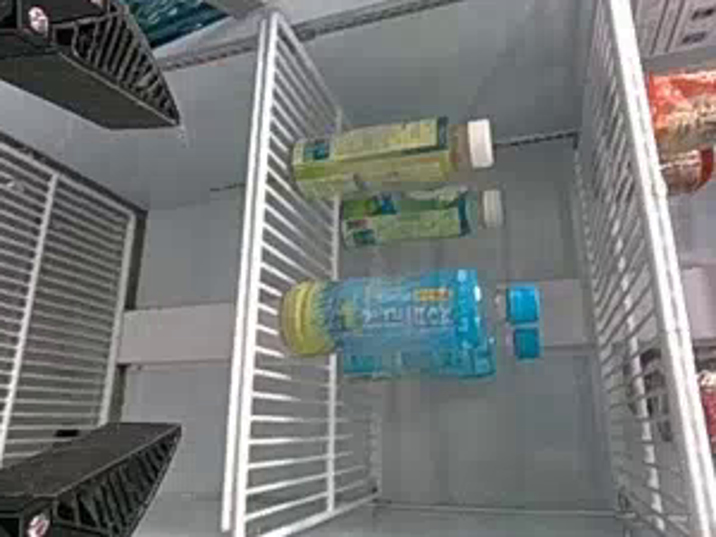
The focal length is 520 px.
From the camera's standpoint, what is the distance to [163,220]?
0.914m

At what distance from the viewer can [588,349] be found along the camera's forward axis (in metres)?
0.634

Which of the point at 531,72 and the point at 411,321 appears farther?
the point at 531,72

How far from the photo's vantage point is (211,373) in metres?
0.803

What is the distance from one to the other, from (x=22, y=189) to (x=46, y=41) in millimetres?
723

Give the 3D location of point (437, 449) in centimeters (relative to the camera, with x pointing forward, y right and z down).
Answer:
(66.1, 10.3, 23.3)

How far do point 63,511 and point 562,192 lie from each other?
68.7 centimetres

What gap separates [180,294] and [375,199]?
1.458 feet

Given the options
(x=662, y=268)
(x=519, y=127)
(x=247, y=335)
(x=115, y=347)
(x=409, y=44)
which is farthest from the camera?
(x=115, y=347)

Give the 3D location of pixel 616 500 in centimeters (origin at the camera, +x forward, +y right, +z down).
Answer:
(58.0, 29.5, 26.4)

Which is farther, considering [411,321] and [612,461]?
[612,461]

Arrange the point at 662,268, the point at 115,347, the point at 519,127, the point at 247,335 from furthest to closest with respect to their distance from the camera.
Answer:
the point at 115,347, the point at 519,127, the point at 247,335, the point at 662,268

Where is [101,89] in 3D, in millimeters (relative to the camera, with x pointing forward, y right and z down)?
(145, -71, -50)

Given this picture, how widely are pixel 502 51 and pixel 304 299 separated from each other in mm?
335

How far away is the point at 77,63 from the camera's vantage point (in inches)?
5.14

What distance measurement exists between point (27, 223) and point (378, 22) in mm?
560

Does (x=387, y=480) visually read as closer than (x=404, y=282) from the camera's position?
No

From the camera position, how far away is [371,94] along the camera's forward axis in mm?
602

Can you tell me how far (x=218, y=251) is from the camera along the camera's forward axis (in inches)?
33.84

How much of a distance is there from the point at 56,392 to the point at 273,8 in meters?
0.616

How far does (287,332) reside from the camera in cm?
43.1

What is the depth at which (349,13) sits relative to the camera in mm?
485

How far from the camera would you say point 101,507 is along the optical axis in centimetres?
13.0
